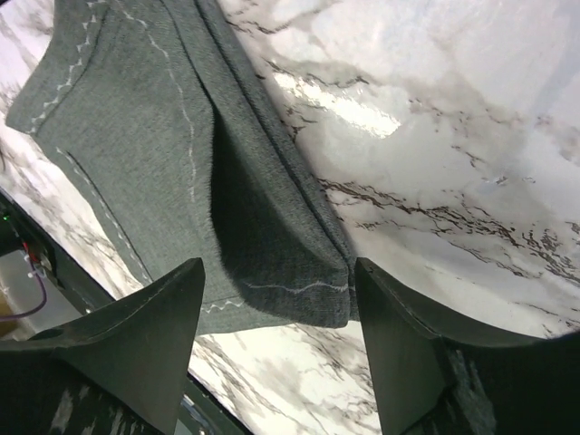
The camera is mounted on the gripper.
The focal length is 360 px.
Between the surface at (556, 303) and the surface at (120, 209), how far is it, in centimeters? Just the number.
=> 30
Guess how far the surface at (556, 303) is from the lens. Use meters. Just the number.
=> 0.13
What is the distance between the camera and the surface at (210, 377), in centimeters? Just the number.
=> 36
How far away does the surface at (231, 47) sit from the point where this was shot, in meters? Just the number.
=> 0.16
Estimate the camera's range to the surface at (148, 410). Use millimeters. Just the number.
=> 92
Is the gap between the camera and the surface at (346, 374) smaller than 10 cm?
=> Nope.
